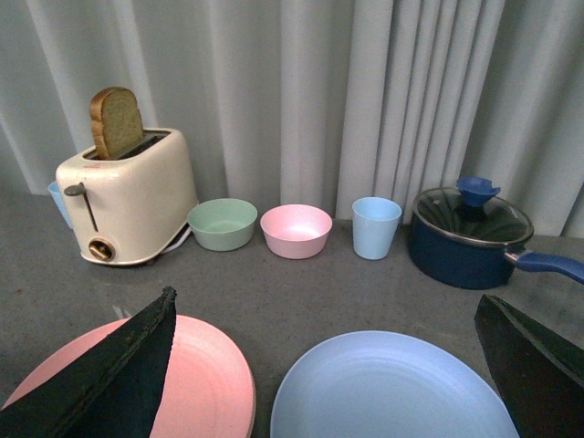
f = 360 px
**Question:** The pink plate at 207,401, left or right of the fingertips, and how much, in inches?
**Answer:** Close to 3.6 inches left.

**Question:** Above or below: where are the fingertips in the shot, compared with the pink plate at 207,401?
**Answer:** In the shot, the fingertips are above the pink plate at 207,401.

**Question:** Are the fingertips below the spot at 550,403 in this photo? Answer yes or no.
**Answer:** No.

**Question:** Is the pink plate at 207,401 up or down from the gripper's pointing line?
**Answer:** Go down.

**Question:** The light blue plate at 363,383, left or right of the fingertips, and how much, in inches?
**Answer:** Close to 2.6 inches right.

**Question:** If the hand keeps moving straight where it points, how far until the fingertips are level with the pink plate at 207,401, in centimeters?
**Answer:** Looks like 14.4 centimeters.

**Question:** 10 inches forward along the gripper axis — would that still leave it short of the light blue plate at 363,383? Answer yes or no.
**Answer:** no

